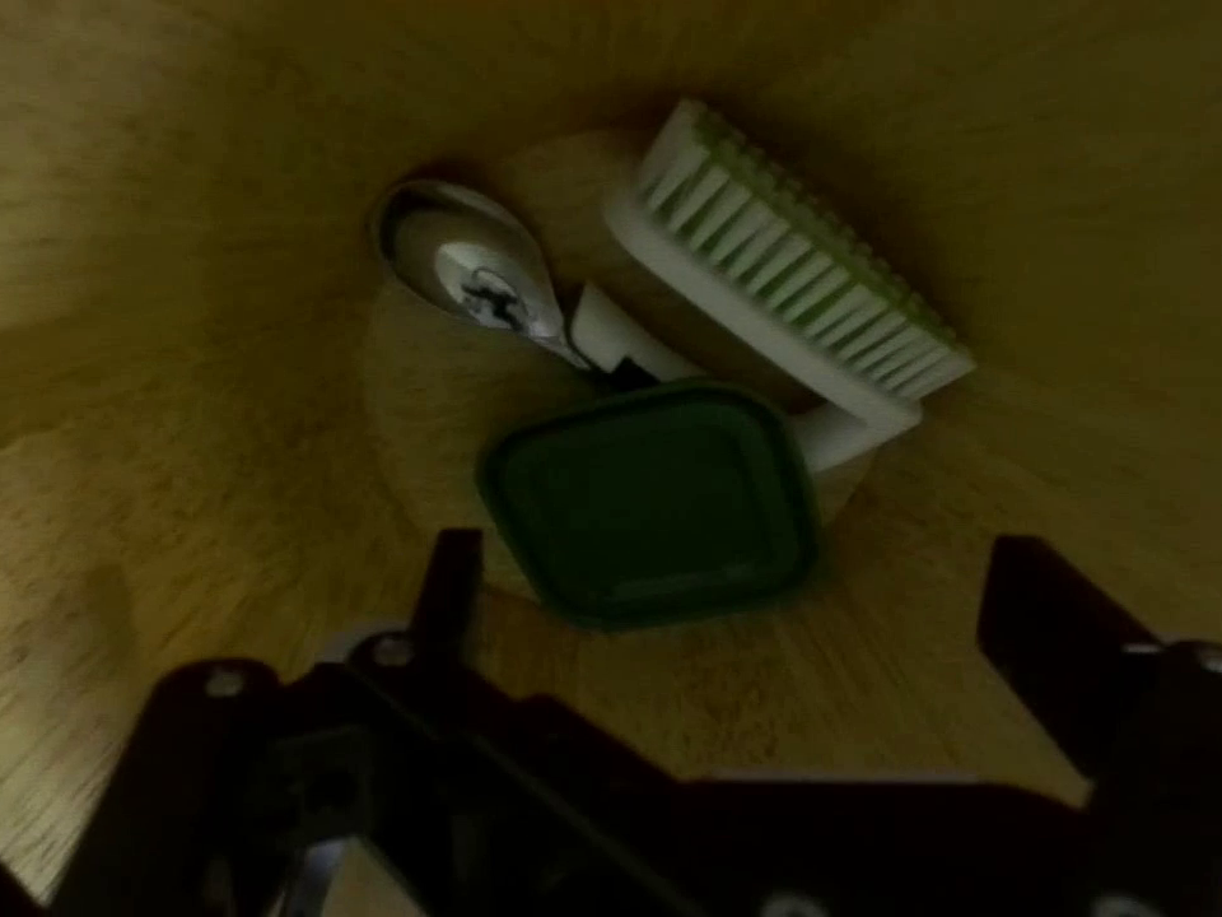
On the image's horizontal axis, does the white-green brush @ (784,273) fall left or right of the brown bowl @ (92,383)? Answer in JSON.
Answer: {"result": "right"}
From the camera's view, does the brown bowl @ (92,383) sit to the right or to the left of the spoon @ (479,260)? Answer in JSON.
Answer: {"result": "left"}
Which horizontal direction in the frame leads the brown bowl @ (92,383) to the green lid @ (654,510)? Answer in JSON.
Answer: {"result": "right"}
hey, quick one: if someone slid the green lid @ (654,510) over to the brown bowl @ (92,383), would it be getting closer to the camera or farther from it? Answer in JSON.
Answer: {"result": "closer"}
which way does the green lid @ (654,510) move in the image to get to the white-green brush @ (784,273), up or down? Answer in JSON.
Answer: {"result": "up"}
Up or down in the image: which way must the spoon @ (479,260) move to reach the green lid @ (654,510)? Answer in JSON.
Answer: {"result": "down"}
